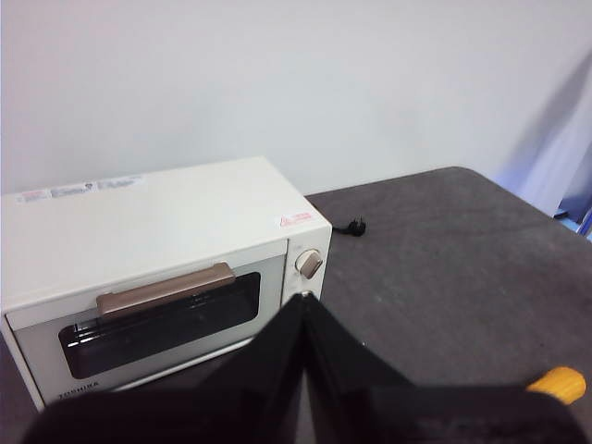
From the hand's current position, the cream-white Toshiba toaster oven at <156, 232> is to the left.
To be level with the cream-white Toshiba toaster oven at <156, 232>, the gripper must still advance 0.344m.
